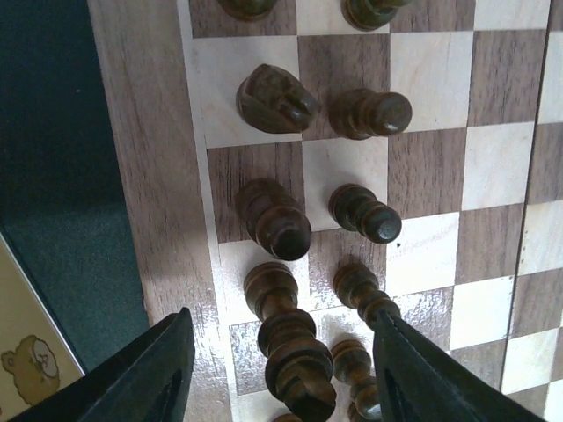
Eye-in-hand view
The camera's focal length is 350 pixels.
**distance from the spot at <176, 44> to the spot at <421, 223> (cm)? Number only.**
10.0

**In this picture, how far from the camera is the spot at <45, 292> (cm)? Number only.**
12.8

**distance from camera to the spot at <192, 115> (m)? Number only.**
0.100

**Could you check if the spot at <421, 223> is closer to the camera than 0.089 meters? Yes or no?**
no

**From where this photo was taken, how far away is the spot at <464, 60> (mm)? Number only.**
112

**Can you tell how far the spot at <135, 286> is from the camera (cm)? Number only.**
13.4

